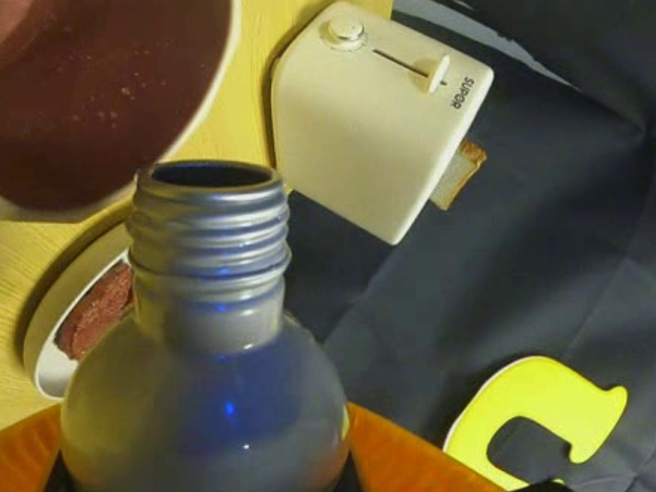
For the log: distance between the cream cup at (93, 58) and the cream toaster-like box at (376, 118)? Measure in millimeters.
~248 mm
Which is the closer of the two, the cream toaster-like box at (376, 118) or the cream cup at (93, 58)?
Looks like the cream cup.
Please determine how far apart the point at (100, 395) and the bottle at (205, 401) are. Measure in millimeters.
Around 22 mm.
